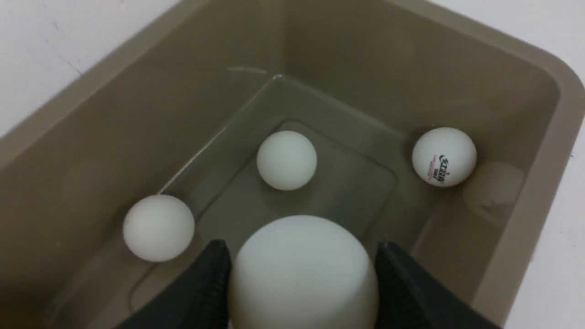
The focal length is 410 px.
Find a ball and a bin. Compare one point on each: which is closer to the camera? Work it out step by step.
Ball: pixel (299, 278), depth ≈ 9.8 cm
Bin: pixel (525, 196), depth ≈ 19.3 cm
Depths: 9.8 < 19.3
Closer: ball
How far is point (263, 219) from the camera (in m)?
0.275
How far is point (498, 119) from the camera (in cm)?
26.2
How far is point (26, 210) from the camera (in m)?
0.203
